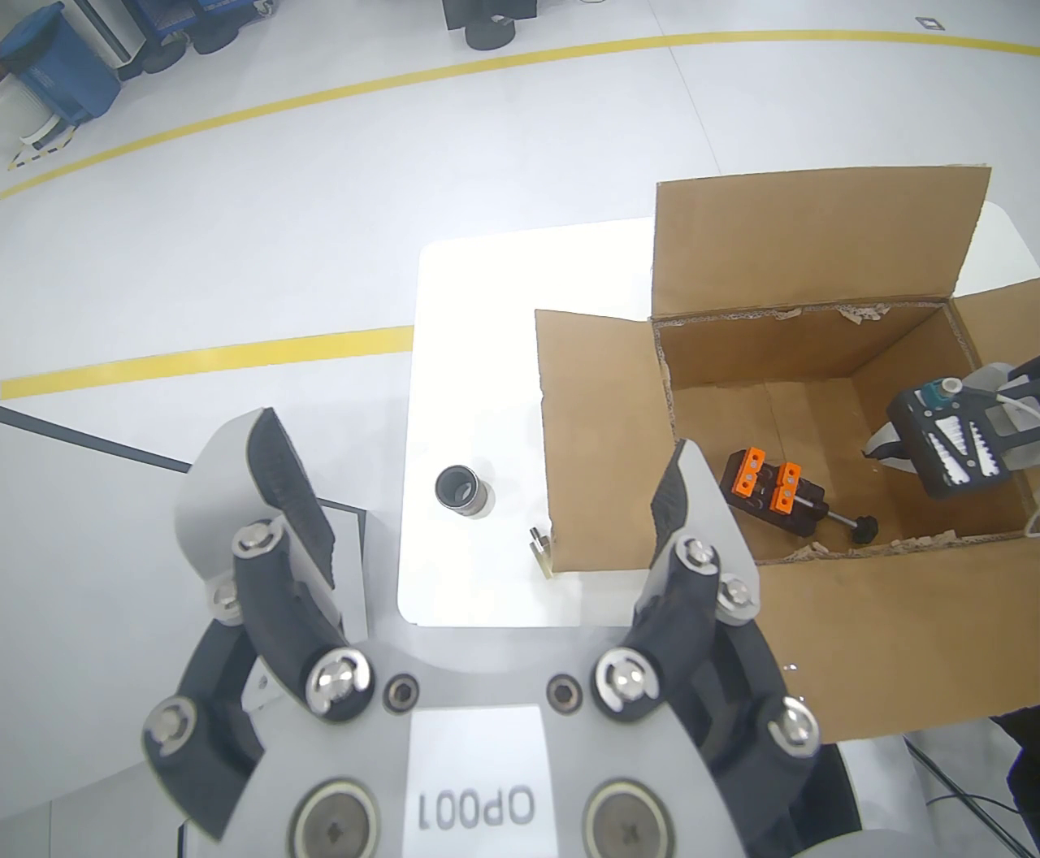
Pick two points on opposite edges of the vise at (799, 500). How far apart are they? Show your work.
True size ≈ 18.2 cm
Endpoints: (725, 468), (876, 534)
Size in pixels = √((876 - 725)² + (534 - 468)²) = 165 px
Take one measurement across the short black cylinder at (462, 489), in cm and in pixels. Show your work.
True size ≈ 4.8 cm
Endpoints: (445, 507), (476, 476)
Size in pixels = √((476 - 445)² + (507 - 476)²) = 44 px
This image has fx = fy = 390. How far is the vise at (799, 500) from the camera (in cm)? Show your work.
Depth = focal length · true size / size in pixels = 390 · 18.2 / 165 = 43.0 cm
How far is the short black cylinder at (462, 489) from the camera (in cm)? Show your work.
Depth = focal length · true size / size in pixels = 390 · 4.8 / 44 = 42.5 cm
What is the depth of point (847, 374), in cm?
48.2
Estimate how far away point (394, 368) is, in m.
1.285
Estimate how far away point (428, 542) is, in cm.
49.7
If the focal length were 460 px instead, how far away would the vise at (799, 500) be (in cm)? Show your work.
Depth = focal length · true size / size in pixels = 460 · 18.2 / 165 = 50.7 cm
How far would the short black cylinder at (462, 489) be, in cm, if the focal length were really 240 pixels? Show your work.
Depth = focal length · true size / size in pixels = 240 · 4.8 / 44 = 26.2 cm
